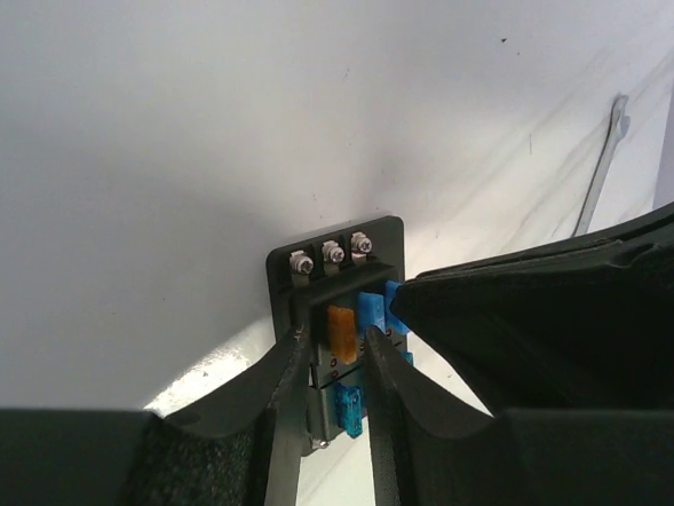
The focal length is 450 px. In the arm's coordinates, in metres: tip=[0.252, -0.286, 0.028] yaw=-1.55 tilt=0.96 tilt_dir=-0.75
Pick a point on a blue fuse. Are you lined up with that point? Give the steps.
Blue fuse: pixel (348, 394)
Where the gripper would land if it went straight down: (310, 327)
Offset right in the picture ≈ 0.012 m
Offset up in the picture ≈ -0.028 m
Picture right, in the arm's axes = (cos(yaw), sin(yaw)) = (cos(-1.55), sin(-1.55)) = (0.021, -1.000)
Picture up, in the arm's axes = (-sin(yaw), cos(yaw)) = (1.000, 0.021)
Move = offset right × picture right + offset up × picture up = 0.012 × (0.021, -1.000) + (-0.028) × (1.000, 0.021) = (-0.028, -0.013) m
Target = tip + move = (0.252, -0.286) + (-0.028, -0.013) = (0.224, -0.299) m
Distance to move = √((-0.028)² + (-0.013)²) = 0.031 m
Lined up (within 0.02 m)? 0.031 ≥ 0.02, so no
